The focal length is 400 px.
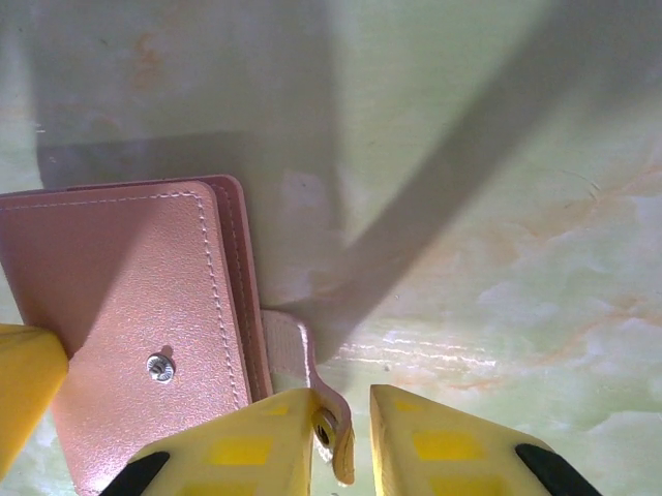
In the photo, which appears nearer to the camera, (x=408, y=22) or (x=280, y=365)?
(x=408, y=22)

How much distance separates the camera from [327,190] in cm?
10.9

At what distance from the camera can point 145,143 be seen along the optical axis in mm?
115

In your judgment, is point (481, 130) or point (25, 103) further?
point (25, 103)

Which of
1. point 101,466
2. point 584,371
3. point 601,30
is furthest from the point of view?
point 101,466

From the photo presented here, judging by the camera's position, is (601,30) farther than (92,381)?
No

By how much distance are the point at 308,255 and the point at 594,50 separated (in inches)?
3.32

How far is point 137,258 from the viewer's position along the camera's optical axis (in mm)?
105

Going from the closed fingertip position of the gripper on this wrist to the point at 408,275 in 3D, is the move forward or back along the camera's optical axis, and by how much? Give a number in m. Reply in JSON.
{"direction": "forward", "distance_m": 0.019}

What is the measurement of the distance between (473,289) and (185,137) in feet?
0.29

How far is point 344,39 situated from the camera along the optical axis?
0.321ft

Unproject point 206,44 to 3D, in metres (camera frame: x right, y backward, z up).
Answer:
(-0.033, -0.104, 0.053)

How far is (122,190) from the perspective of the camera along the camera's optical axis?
0.333 feet

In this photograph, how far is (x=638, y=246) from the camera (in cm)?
9.8

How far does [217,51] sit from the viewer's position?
104mm

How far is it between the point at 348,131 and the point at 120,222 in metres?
0.06

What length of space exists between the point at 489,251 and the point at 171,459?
0.280 ft

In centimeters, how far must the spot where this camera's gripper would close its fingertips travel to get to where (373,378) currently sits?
3.2

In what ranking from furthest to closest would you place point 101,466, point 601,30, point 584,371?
point 101,466 > point 584,371 > point 601,30

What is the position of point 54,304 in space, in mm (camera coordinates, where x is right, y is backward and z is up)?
(-82, -117, -16)

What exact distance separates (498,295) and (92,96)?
127mm

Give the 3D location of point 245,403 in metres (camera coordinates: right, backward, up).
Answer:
(-0.025, -0.113, -0.044)

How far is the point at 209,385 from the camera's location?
114 millimetres

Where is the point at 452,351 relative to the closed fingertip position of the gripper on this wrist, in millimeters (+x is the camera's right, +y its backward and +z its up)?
(32, -23, 7)

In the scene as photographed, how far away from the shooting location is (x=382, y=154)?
10.4 cm

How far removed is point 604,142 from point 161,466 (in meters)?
0.11

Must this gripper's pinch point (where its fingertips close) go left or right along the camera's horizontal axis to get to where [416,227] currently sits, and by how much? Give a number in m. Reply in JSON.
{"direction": "right", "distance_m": 0.020}
